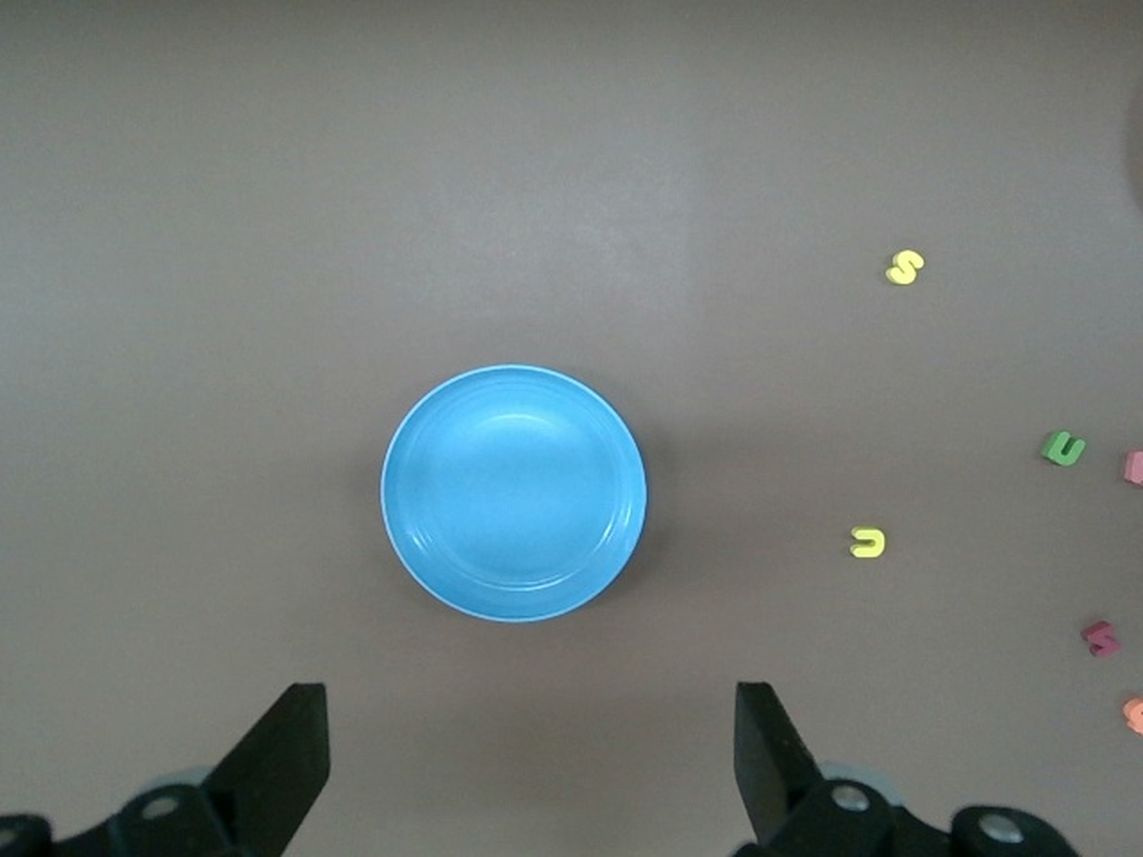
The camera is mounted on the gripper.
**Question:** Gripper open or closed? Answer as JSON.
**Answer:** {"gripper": "open"}

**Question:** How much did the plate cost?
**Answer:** I can't tell the plate's price from a photo.

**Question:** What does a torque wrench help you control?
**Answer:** How tightly a bolt is turned

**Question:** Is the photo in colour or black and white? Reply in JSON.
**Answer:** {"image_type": "colour"}

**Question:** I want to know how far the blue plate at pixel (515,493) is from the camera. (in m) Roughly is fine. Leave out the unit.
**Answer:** 0.54

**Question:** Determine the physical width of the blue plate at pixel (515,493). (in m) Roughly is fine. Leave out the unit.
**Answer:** 0.20

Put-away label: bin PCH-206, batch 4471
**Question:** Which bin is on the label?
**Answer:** The label gives bin PCH-206.

